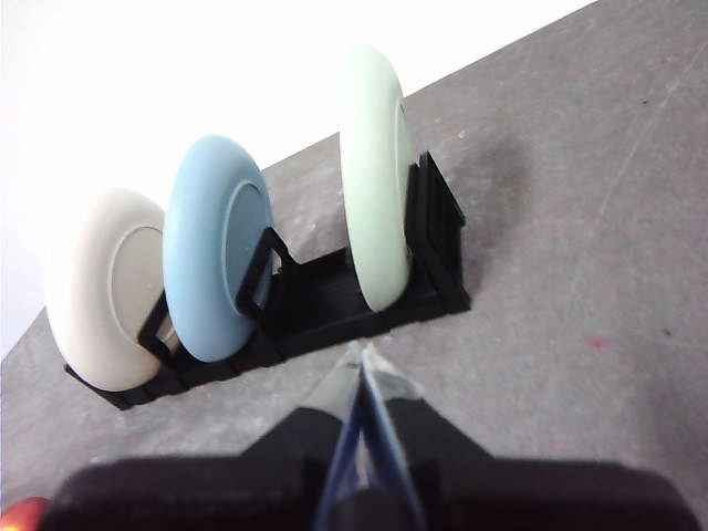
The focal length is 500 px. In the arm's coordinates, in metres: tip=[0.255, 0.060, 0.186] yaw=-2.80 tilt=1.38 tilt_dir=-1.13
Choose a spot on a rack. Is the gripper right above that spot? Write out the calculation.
Rack: at (331, 293)
Where the gripper would land: below the image
Offset right in the image ≈ -0.115 m
Offset up in the image ≈ 0.288 m
Image right, in the arm's axes = (cos(yaw), sin(yaw)) = (cos(-2.80), sin(-2.80)) = (-0.942, -0.335)
Image up, in the arm's axes = (-sin(yaw), cos(yaw)) = (0.335, -0.942)
Move = offset right × image right + offset up × image up = -0.115 × (-0.942, -0.335) + 0.288 × (0.335, -0.942) = (0.205, -0.233) m
Goal = tip + move = (0.255, 0.060) + (0.205, -0.233) = (0.460, -0.173) m
Length of the move = √(0.205² + (-0.233)²) = 0.310 m
Lined up (within 0.02 m)? 0.310 ≥ 0.02, so no
